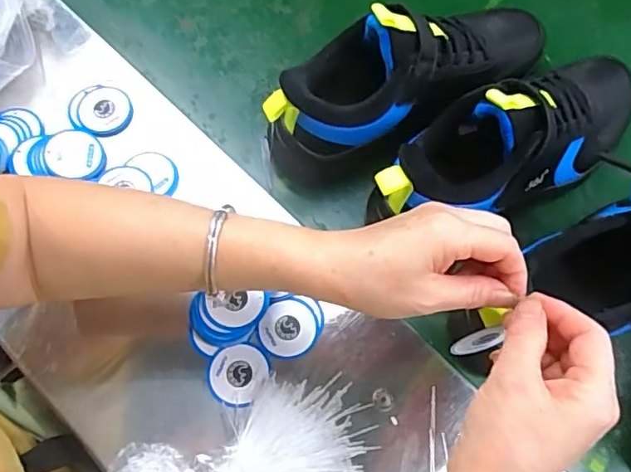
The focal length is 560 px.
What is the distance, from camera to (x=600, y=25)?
59.7cm

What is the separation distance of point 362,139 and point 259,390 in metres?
0.222

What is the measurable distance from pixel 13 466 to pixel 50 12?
1.402ft

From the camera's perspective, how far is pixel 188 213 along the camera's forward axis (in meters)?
0.357

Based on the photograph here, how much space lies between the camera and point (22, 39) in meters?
0.536

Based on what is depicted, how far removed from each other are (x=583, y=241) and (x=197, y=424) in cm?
33.0

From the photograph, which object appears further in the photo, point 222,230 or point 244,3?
point 244,3

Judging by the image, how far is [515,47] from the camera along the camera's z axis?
1.760ft

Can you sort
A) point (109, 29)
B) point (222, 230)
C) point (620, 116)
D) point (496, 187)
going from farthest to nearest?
point (109, 29), point (620, 116), point (496, 187), point (222, 230)

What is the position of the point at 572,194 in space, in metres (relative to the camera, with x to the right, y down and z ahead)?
(0.243, -0.039, 0.535)

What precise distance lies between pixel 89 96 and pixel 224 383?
11.24 inches

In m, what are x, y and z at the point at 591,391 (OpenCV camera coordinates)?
(0.137, 0.077, 0.280)

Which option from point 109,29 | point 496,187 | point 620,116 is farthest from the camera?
point 109,29

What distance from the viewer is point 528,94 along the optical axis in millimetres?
429

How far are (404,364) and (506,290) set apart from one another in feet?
0.422

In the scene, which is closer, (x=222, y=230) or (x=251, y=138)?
(x=222, y=230)

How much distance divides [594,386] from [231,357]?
255 millimetres

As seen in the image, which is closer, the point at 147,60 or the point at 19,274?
the point at 19,274

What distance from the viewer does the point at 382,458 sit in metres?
0.414

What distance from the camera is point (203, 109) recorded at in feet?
1.801

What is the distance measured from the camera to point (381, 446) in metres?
0.416

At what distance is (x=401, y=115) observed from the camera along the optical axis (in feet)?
1.542

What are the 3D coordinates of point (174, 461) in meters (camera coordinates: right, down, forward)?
(-0.098, 0.158, 0.390)
